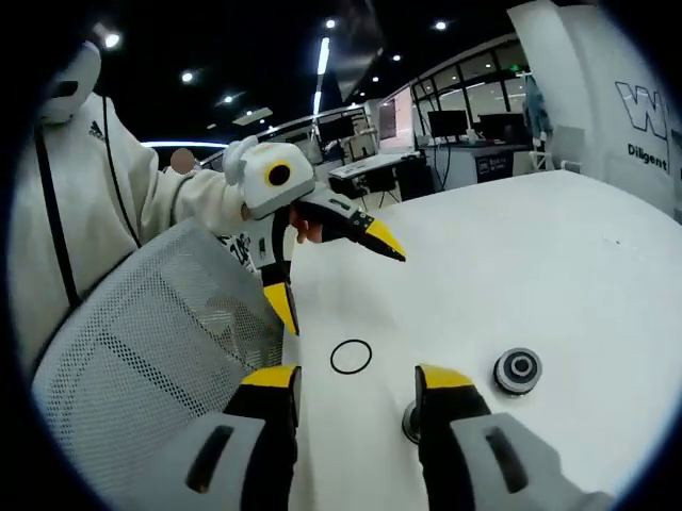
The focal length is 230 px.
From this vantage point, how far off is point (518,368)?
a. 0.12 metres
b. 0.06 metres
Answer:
a
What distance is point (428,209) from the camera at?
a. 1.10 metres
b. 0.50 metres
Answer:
b
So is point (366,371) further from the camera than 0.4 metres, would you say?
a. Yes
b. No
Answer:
b
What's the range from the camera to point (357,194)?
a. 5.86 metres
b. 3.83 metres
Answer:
b
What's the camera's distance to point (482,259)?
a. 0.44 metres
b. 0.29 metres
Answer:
b
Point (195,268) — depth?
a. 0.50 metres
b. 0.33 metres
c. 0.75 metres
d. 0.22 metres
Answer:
d
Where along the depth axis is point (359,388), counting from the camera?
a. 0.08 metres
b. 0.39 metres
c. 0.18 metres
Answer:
c
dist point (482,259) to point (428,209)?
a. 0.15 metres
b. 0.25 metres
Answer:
b
